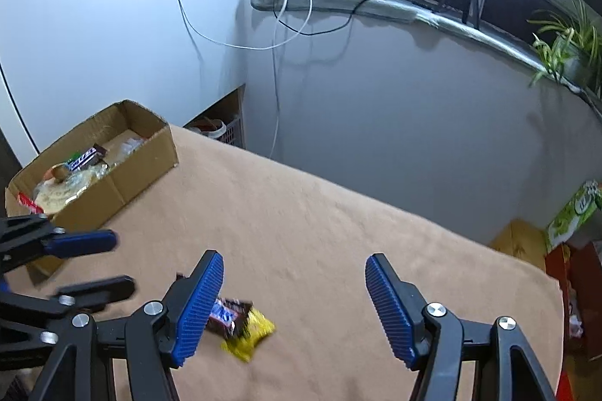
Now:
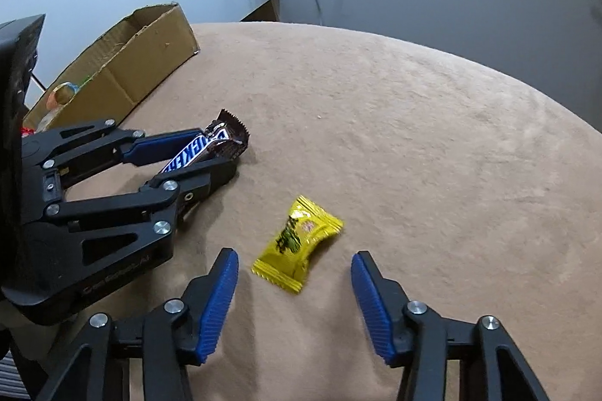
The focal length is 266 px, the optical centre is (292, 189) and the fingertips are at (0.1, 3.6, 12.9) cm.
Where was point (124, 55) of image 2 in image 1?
[124, 165]
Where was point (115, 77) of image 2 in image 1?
[114, 181]
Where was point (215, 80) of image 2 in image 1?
[193, 204]
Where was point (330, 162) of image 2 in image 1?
[271, 287]
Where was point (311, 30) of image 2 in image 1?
[269, 167]
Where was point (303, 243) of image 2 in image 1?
[251, 335]
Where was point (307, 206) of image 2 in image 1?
[255, 314]
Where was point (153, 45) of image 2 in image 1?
[145, 158]
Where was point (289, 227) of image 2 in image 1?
[243, 325]
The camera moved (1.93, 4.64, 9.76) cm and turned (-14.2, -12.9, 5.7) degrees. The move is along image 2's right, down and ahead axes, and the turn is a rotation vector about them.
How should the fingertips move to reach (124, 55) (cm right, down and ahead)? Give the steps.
Match in image 1: (124, 165)
Lens distortion: too large to triangulate
Depth ≈ 18.8 cm
Right of the camera ≈ -15.7 cm
Down from the camera ≈ -12.5 cm
From the fingertips = (right, down, depth) - fingertips = (-15.7, -12.5, 18.8) - (0.1, 3.6, 12.9) = (-15.8, -16.1, 5.9) cm
Between the fingers? no
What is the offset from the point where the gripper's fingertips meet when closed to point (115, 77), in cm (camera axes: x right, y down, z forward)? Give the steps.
Match in image 1: (114, 181)
Lens distortion: too large to triangulate
Depth ≈ 19.3 cm
Right of the camera ≈ -16.6 cm
Down from the camera ≈ -10.6 cm
From the fingertips = (right, down, depth) - fingertips = (-16.6, -10.6, 19.3) - (0.1, 3.6, 12.9) = (-16.7, -14.2, 6.4) cm
Between the fingers? no
